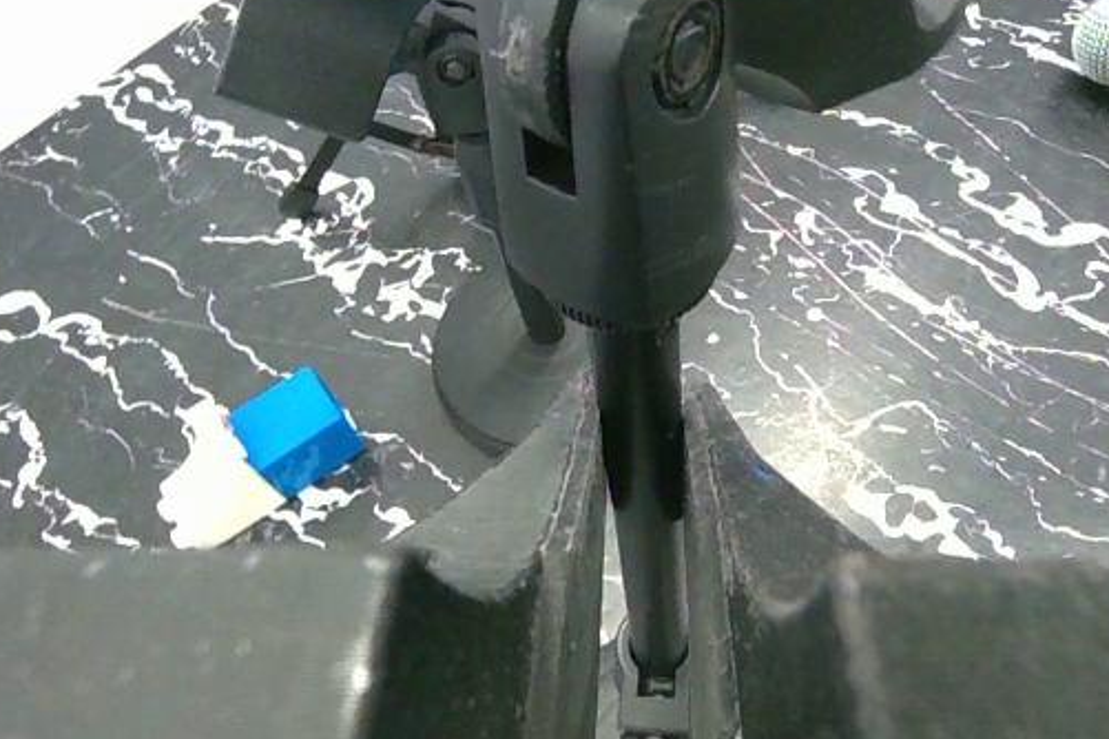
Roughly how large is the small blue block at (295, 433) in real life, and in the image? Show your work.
Physical span ≈ 4.1 cm
Opposite edges: (250, 462), (340, 406)
Apparent span = √((340 − 250)² + (462 − 406)²) = 106 px
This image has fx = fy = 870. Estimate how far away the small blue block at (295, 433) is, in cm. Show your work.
Depth = focal length × physical span / apparent span = 870 × 4.1 / 106 = 33.7 cm
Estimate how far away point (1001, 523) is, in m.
0.347
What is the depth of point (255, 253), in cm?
44.6
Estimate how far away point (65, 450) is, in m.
0.389
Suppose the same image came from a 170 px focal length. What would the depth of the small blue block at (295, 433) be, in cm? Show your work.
Depth = focal length × physical span / apparent span = 170 × 4.1 / 106 = 6.6 cm
